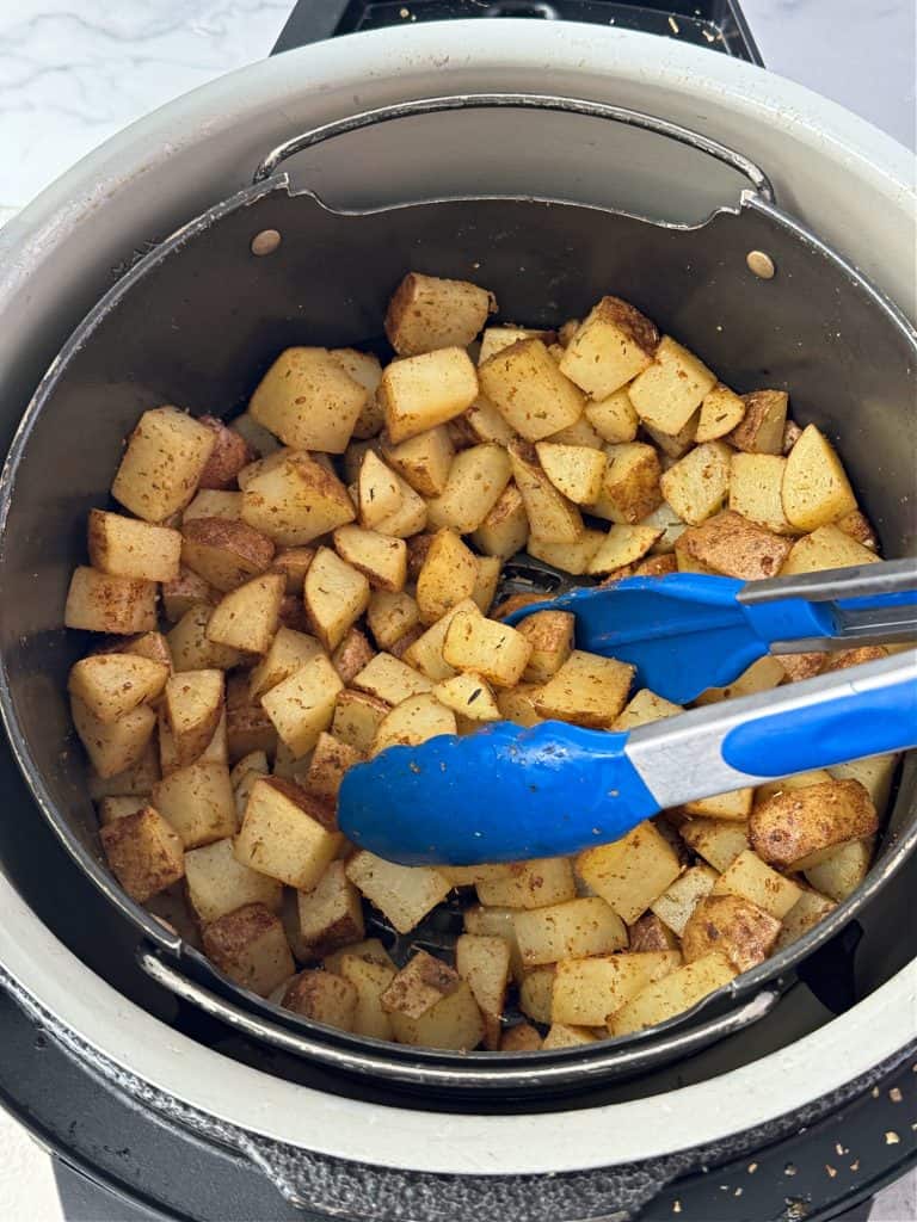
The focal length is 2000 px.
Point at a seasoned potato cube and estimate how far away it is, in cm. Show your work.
Location: (604, 983)
Opposite edges: (552, 1006), (678, 954)
Size in pixels = √((678 − 552)² + (1006 − 954)²) = 136 px
True size ≈ 3.5 cm
Distance from the camera = focal length × true size / size in pixels = 2000 × 3.5 / 136 = 51.5 cm
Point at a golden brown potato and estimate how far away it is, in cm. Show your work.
Location: (143, 853)
Opposite edges: (124, 815), (160, 889)
Size in pixels = √((160 − 124)² + (889 − 815)²) = 82 px
True size ≈ 2.1 cm
Distance from the camera = focal length × true size / size in pixels = 2000 × 2.1 / 82 = 51.2 cm
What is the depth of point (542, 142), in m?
0.54
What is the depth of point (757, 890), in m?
0.51
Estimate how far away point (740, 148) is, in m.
0.52
